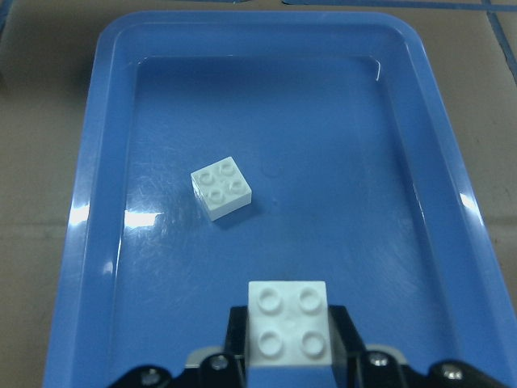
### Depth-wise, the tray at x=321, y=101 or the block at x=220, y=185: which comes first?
Going with the block.

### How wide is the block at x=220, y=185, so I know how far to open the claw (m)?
roughly 0.033 m

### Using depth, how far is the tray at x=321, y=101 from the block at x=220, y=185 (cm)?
Around 12.5 cm.

